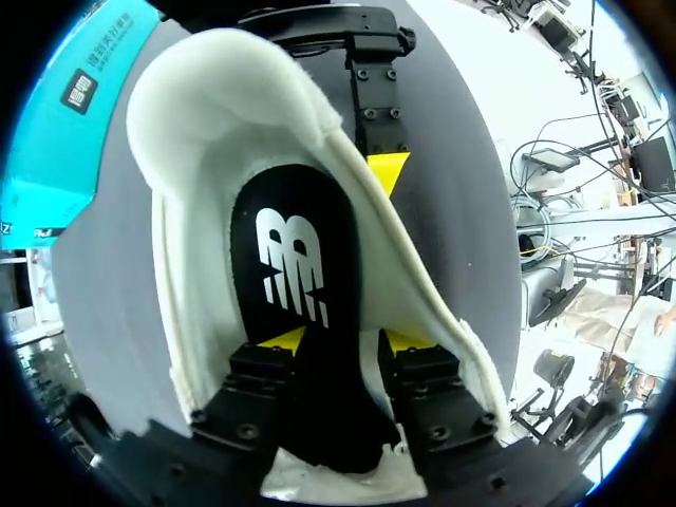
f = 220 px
**closer one? the point at (x=363, y=87) / the point at (x=459, y=99)**
point at (x=363, y=87)

**Camera-to-point at (x=459, y=231) range in cm?**
14.4

**Roughly how far is the point at (x=402, y=373) from the point at (x=469, y=128) in the actual scene in cm?**
18.5

